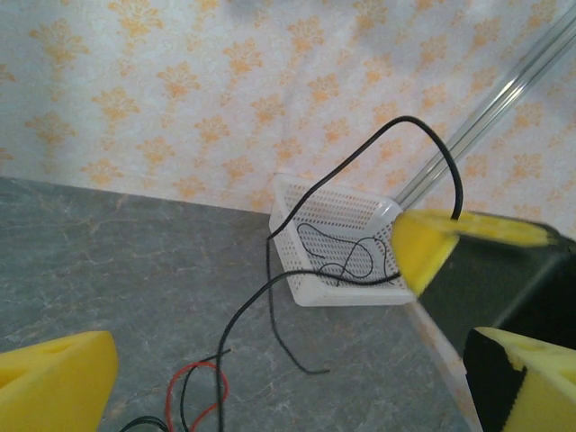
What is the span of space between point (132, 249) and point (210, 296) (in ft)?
0.446

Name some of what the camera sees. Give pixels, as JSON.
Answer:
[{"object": "black cable", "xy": [404, 119]}]

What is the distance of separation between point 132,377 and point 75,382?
0.388 metres

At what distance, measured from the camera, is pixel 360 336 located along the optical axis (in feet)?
2.070

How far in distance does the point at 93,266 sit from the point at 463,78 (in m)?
0.682

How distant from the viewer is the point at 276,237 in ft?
2.196

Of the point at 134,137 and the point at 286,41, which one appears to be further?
the point at 134,137

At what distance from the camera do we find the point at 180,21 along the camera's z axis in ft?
1.430

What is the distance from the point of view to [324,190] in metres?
0.732

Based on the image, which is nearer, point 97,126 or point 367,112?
point 97,126

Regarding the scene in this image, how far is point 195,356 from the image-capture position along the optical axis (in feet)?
1.525

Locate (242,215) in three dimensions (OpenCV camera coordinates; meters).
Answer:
(-0.082, -0.003, 0.705)

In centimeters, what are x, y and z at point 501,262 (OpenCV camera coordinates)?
(8.3, 1.7, 13.3)

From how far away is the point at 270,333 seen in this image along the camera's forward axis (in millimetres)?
545

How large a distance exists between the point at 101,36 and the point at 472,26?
1.781 feet

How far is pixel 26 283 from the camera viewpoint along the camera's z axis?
16.82 inches

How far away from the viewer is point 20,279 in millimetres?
426

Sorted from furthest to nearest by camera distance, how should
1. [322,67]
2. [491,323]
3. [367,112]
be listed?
[367,112] → [322,67] → [491,323]
